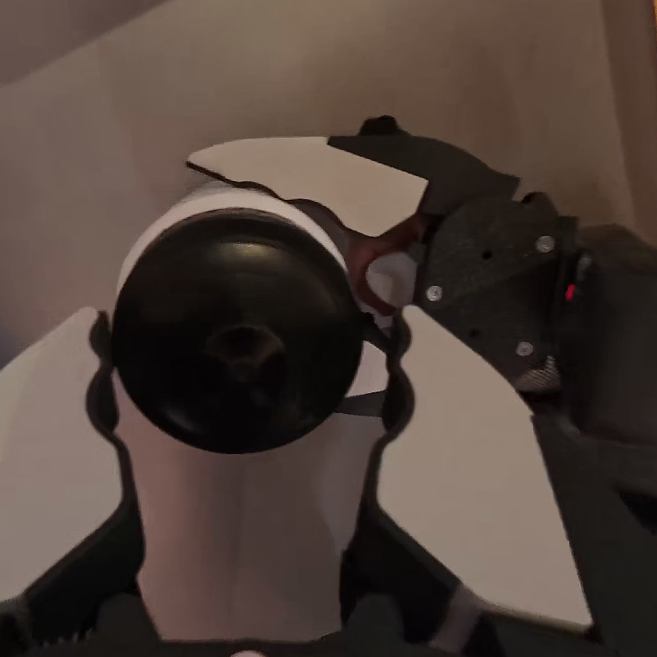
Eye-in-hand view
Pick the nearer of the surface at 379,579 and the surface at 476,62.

the surface at 379,579

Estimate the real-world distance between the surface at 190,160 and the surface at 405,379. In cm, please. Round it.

14 centimetres

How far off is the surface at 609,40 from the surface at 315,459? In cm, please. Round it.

33 centimetres

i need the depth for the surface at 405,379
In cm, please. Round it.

10 centimetres

